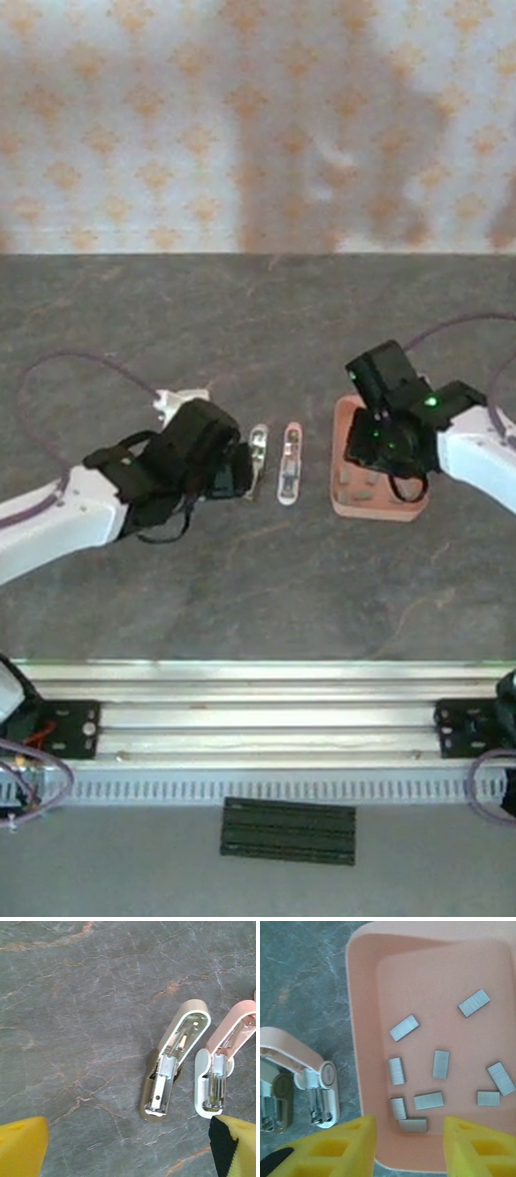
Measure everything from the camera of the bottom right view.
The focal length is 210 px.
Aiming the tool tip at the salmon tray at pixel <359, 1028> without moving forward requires 3.8 cm to the left and 1.6 cm up.
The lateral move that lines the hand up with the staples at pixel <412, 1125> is 0.3 cm to the right.
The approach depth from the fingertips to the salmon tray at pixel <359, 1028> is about 8.0 cm.
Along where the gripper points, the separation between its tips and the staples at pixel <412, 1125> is 6.9 cm.
